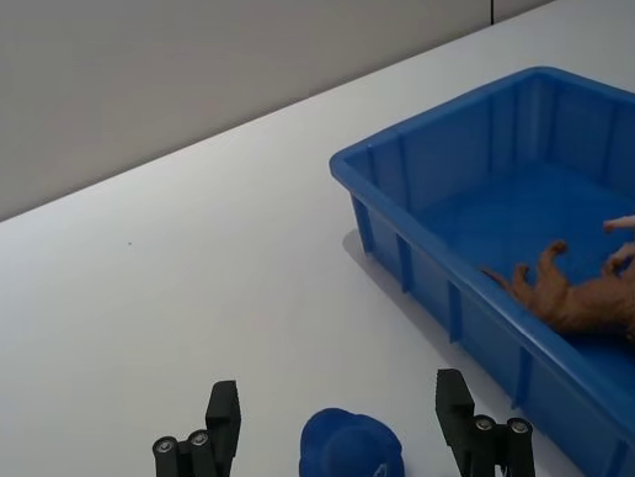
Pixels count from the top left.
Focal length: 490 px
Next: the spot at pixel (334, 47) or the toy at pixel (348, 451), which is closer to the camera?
The toy at pixel (348, 451), it seems.
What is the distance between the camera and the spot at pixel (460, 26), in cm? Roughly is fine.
It's about 60 cm away.
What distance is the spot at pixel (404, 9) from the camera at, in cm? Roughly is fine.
I'd say 56 cm.
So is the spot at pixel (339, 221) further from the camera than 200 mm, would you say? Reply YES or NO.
YES
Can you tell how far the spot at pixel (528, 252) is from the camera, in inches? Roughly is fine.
Its depth is about 12 in.
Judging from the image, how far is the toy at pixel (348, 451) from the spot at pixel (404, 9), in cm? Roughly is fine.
Around 51 cm.
